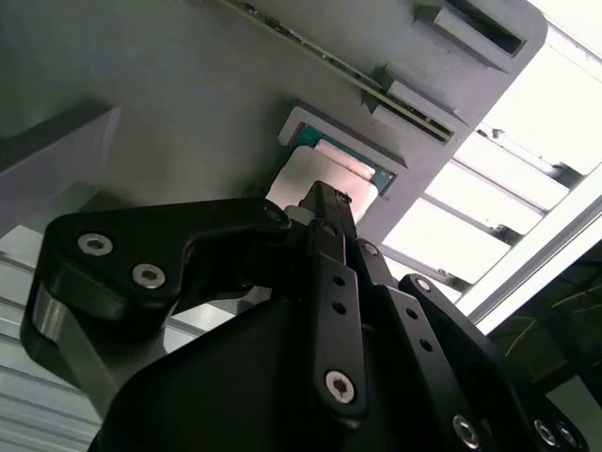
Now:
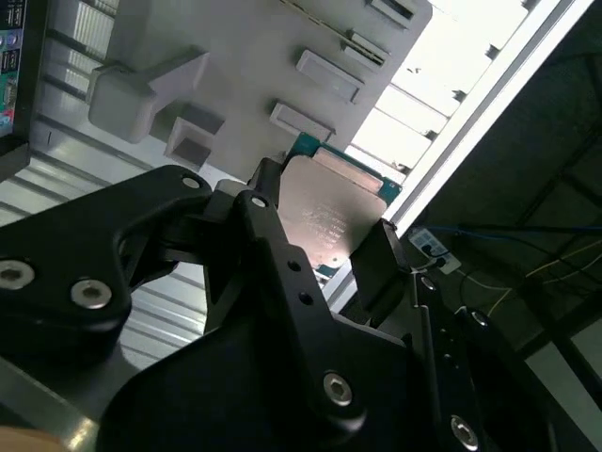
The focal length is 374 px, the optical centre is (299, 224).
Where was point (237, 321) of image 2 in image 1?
on the gripper
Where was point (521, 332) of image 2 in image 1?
[543, 364]
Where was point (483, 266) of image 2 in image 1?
hidden
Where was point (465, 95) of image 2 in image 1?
[580, 177]
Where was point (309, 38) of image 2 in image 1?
[305, 81]
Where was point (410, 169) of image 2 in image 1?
[469, 285]
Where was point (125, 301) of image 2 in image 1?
on the gripper
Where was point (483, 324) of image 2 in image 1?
on the gripper
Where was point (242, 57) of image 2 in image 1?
[181, 115]
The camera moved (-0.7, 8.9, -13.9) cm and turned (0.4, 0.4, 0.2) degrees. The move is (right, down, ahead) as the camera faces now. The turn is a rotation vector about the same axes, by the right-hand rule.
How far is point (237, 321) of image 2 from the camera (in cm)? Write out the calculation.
Same point in image 1: it moves with the camera, so can't triangulate
Estimated depth ≈ 7.7 cm
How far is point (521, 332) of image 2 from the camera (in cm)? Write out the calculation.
Same point in image 1: (543, 364)
Lens distortion: small
With the camera's turn undone = (543, 364) rotated by (-0.4, -0.4, -0.2) degrees = (540, 365)
Parallax in y = 365 − 332 = 33 px
Pixels from centre = 365 − 224 = 141 px
Depth = (focal length × move down − pixels from centre × move ahead) ÷ parallax = (374 × 8.9 − 141 × (-13.9)) ÷ 33 = (3328.6 − (-1959.9)) ÷ 33 = 5288.5 ÷ 33 = 160.3 cm
